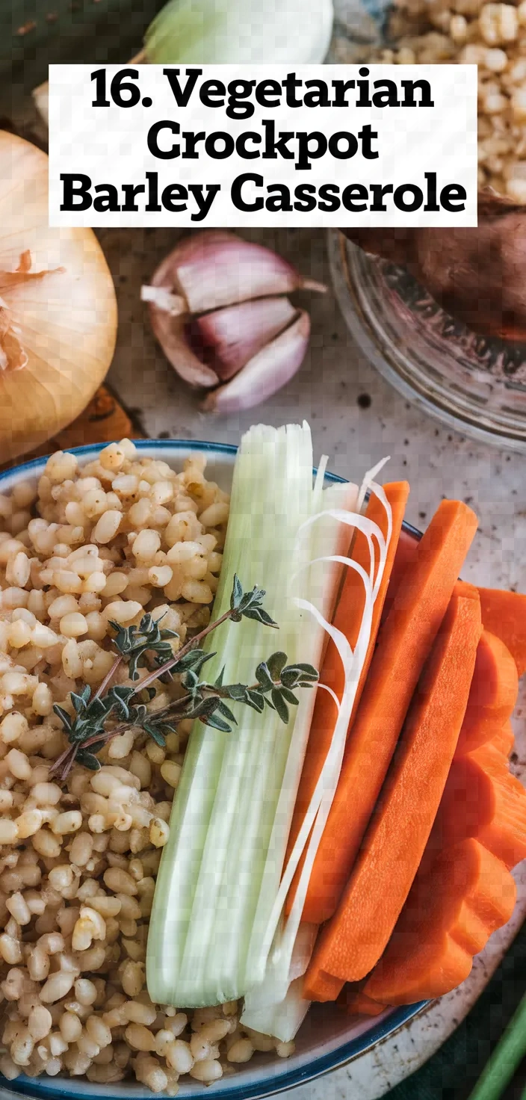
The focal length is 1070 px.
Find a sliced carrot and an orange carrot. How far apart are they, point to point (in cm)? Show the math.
Sliced carrot: pixel (388, 699), depth ≈ 27.0 cm
Orange carrot: pixel (333, 660), depth ≈ 27.5 cm
Offset in the image plane ≈ 1.6 cm
Depth offset = 27.5 − 27.0 = 0.5 cm
Straight-line distance = √(offset in the image plane² + depth offset²) = √(1.6² + 0.5²) = 1.7 cm
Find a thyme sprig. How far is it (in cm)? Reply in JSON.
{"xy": [167, 666], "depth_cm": 25.5}
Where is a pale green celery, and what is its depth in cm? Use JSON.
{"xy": [239, 756], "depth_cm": 26.9}
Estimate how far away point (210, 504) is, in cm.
29.3
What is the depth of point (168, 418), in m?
0.348
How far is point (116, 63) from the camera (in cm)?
33.0
